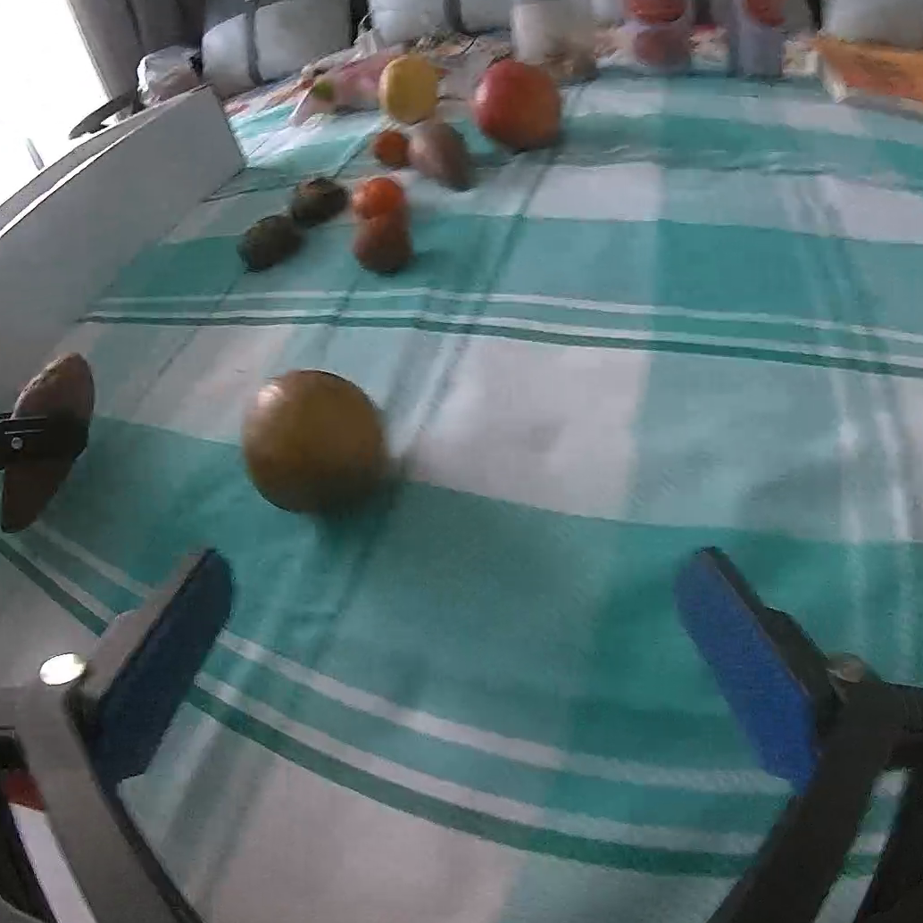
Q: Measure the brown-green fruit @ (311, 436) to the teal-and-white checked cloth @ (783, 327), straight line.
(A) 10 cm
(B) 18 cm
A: B
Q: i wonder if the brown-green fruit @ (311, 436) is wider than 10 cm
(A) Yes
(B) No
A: B
